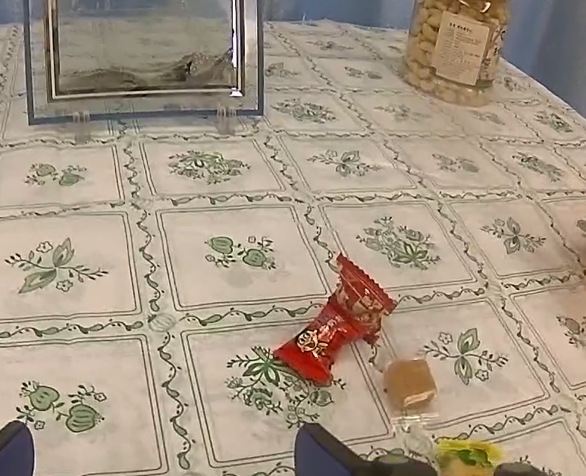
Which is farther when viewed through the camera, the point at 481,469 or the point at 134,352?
the point at 134,352

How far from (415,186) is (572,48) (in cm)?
73.8

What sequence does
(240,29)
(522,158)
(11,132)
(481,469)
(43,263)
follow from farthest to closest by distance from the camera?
(522,158)
(240,29)
(11,132)
(43,263)
(481,469)

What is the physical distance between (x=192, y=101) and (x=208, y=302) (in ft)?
0.60

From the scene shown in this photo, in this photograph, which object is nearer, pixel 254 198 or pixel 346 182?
pixel 254 198

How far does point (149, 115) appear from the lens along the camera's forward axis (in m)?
0.40

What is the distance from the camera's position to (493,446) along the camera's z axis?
0.786ft

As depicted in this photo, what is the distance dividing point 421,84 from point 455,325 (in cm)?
32.9

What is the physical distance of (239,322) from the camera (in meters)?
0.27

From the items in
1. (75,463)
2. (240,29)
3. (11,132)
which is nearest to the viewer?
(75,463)

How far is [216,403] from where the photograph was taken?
0.760ft

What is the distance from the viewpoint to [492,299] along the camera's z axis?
12.68 inches

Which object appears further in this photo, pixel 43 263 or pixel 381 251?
pixel 381 251

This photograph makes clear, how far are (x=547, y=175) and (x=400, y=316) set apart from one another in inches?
10.11

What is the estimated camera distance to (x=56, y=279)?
0.875 ft

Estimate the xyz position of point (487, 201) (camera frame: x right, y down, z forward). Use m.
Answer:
(0.145, -0.029, 0.405)

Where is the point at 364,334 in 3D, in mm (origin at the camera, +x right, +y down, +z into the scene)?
(36, 46, 276)

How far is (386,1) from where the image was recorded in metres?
0.76

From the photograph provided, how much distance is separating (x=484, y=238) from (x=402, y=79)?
10.21 inches

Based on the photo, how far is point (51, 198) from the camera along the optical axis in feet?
1.03

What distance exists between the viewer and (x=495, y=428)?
0.25 m

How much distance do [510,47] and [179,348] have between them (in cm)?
91.7

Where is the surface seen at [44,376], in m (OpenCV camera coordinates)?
(-0.106, 0.059, 0.222)
